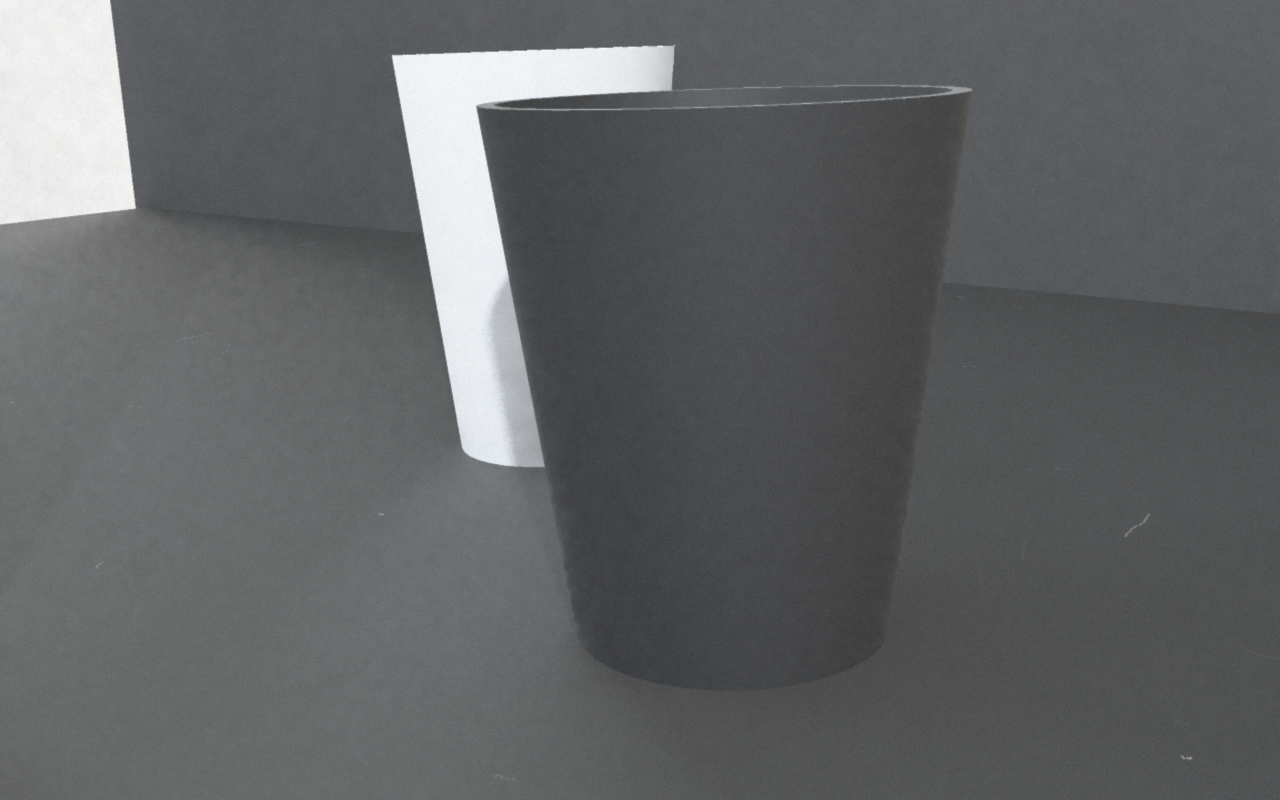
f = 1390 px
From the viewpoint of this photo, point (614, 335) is 209 mm away.
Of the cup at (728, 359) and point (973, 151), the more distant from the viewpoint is point (973, 151).
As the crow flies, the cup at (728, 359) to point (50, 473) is 229 mm.
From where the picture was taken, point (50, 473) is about 361 mm away.
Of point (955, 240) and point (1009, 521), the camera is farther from point (955, 240).
